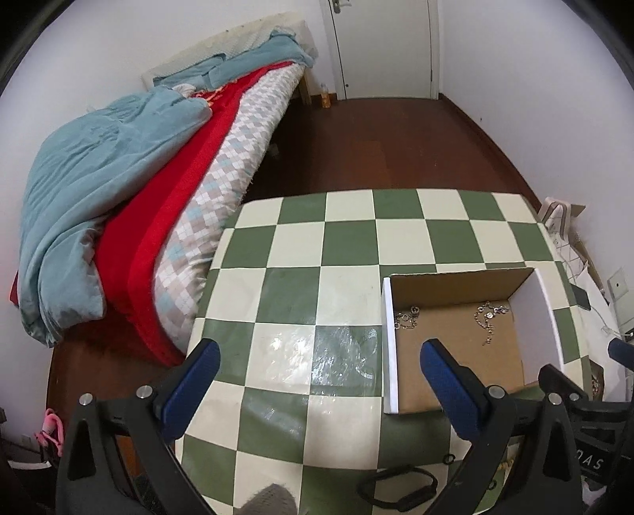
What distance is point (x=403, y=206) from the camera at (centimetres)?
About 35.1cm
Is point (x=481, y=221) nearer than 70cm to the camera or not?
Yes
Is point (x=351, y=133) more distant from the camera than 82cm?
Yes
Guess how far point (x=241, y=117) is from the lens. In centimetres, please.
About 64.8cm
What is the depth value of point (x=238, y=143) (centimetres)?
About 56.3cm
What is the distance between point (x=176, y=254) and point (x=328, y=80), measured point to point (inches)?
About 80.6in
